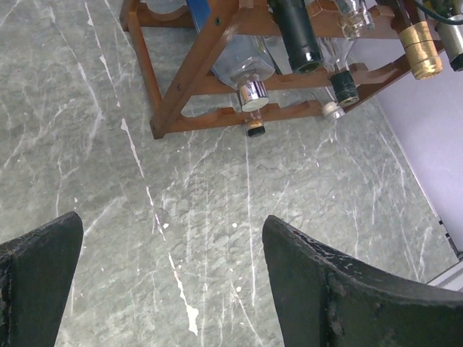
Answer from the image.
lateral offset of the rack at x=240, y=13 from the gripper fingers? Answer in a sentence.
The TCP must translate sideways to align with the rack at x=240, y=13, by 5.3 cm right.
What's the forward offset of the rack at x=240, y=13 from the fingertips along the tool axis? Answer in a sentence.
In the pointing direction, the distance still to close between the jaws and the rack at x=240, y=13 is 21.2 cm.
